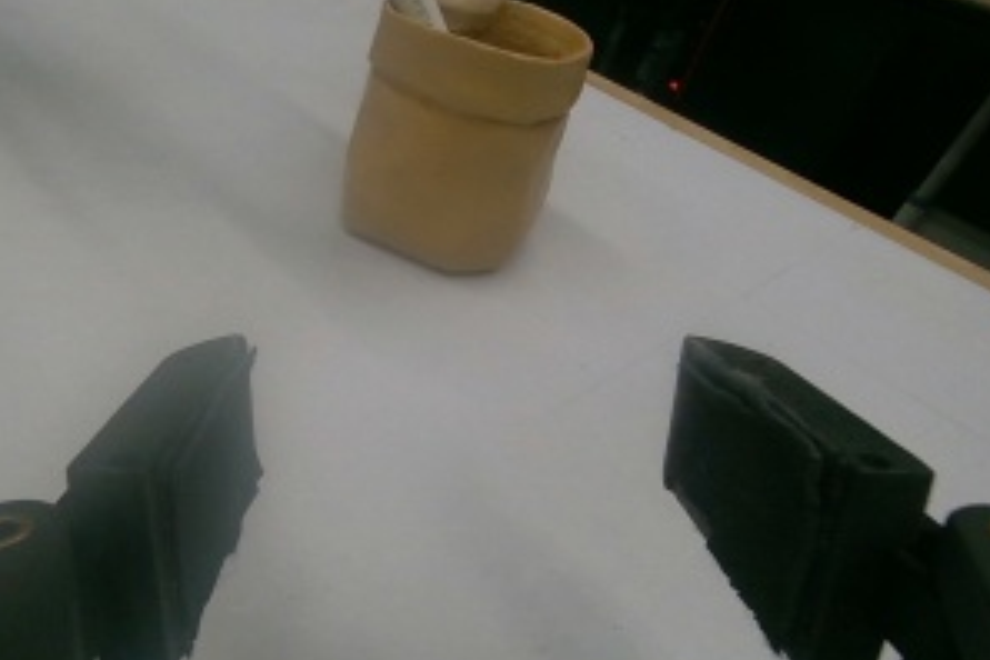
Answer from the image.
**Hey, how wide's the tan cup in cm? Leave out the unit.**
6.5

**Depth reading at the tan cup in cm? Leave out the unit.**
21.3

